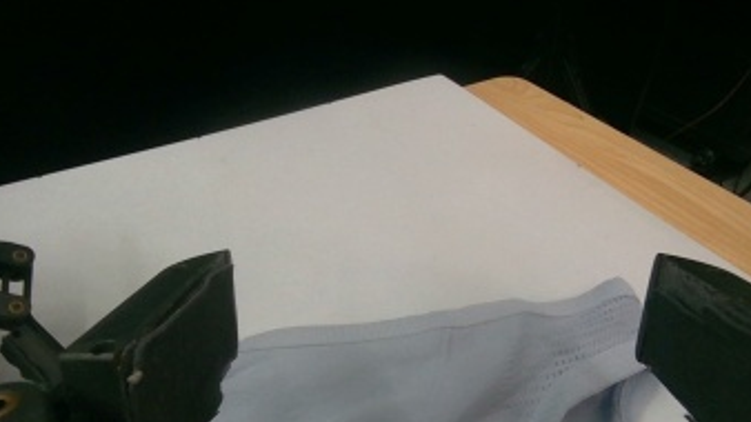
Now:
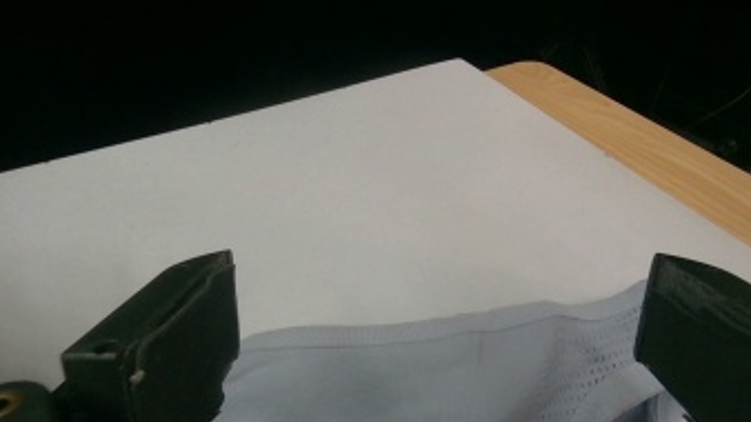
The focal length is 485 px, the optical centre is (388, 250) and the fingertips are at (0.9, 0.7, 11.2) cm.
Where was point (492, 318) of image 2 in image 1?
[463, 315]
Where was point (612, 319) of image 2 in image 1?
[577, 316]
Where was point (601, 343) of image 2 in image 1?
[564, 337]
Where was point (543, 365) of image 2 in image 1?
[508, 357]
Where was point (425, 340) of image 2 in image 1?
[400, 336]
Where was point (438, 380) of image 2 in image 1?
[410, 372]
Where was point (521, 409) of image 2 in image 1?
[487, 398]
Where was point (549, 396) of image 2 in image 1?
[514, 386]
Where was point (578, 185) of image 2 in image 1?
[551, 193]
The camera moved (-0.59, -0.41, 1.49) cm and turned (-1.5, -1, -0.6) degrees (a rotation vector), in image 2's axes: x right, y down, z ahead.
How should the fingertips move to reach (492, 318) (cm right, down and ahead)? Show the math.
Match in image 1: (463, 315)
Lens distortion: small
With the camera's turn undone = (463, 315) rotated by (1.5, 1, 0.6) degrees = (471, 303)
Parallax in x = 471 - 492 = -21 px
Pixels from centre = 471 - 388 = 83 px
Depth = (focal length × move right - pixels from centre × move ahead) / parallax = (485 × (-0.59) - 83 × 1.49) / (-21) = (-286.15 - 123.67) / (-21) = -409.82 / (-21) = 19.5 cm
Right of the camera = (x - centre x) × depth / focal length = (492 - 388) × 19.5 / 485 = 4.2 cm
Down from the camera = (y - centre y) × depth / focal length = (318 - 250) × 19.5 / 485 = 2.7 cm
From the fingertips = (right, down, depth) - fingertips = (4.2, 2.7, 19.5) - (0.9, 0.7, 11.2) = (3.3, 2.0, 8.3) cm
Would the fingertips close on that exact spot? no
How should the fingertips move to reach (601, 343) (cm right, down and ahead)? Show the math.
Match in image 1: (564, 337)
Lens distortion: small
With the camera's turn undone = (564, 337) rotated by (1.5, 1, 0.6) degrees = (572, 326)
Parallax in x = 572 - 601 = -29 px
Pixels from centre = 572 - 388 = 184 px
Depth = (focal length × move right - pixels from centre × move ahead) / parallax = (485 × (-0.59) - 184 × 1.49) / (-29) = (-286.15 - 274.16) / (-29) = -560.31 / (-29) = 19.3 cm
Right of the camera = (x - centre x) × depth / focal length = (601 - 388) × 19.3 / 485 = 8.5 cm
Down from the camera = (y - centre y) × depth / focal length = (343 - 250) × 19.3 / 485 = 3.7 cm
From the fingertips = (right, down, depth) - fingertips = (8.5, 3.7, 19.3) - (0.9, 0.7, 11.2) = (7.6, 3.0, 8.1) cm
Would the fingertips close on that exact spot? no
